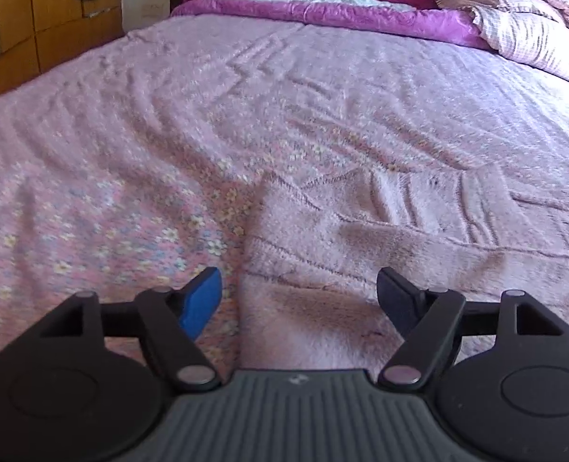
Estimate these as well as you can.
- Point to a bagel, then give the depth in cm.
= Not found.
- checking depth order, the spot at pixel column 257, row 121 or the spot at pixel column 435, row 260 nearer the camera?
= spot at pixel column 435, row 260
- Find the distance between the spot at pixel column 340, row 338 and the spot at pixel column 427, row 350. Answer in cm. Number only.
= 9
